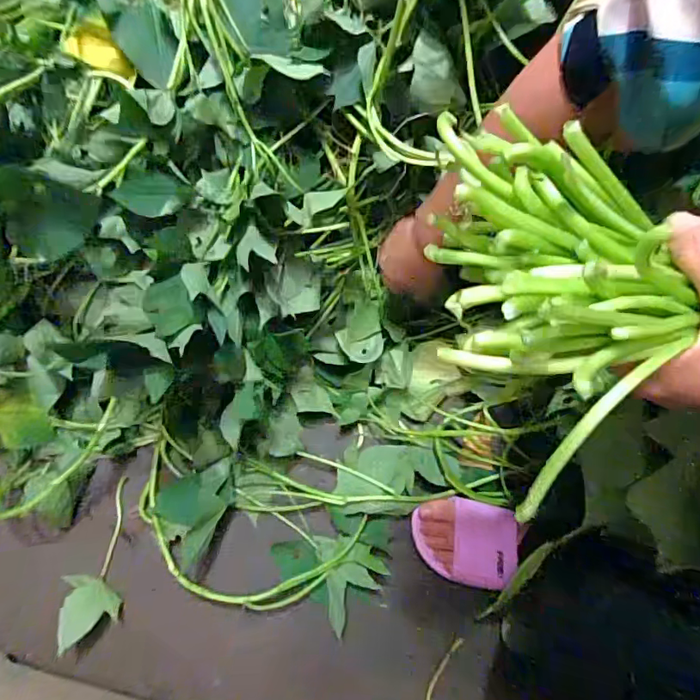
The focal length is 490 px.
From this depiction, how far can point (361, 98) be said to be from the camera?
462 millimetres

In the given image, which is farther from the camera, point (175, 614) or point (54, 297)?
point (175, 614)

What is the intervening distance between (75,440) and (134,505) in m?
0.111

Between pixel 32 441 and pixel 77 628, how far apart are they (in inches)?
8.84

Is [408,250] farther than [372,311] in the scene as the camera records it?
No

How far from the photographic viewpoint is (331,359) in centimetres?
61.4

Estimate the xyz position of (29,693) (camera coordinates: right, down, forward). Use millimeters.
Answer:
(-321, 344, 486)

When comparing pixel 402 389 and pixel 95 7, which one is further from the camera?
pixel 402 389

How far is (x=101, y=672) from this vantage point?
0.532 metres

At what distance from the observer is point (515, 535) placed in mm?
534

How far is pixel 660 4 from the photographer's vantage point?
0.766 ft

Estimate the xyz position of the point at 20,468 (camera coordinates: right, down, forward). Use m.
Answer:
(-0.418, 0.150, 0.617)

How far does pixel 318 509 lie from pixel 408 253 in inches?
12.64

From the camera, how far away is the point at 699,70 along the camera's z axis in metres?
0.220

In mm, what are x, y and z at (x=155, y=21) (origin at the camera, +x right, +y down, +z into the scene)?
(-189, -319, 473)

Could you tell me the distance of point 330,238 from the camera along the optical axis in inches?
23.08

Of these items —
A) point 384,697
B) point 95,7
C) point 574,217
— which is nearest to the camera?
point 574,217

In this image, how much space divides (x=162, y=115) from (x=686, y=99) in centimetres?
39.5

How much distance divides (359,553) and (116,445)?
328 millimetres

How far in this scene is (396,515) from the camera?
58.0 cm

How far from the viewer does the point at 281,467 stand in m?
0.606

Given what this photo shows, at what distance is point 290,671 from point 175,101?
63.3cm

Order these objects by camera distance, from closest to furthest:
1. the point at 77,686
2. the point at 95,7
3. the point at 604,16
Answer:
1. the point at 604,16
2. the point at 95,7
3. the point at 77,686
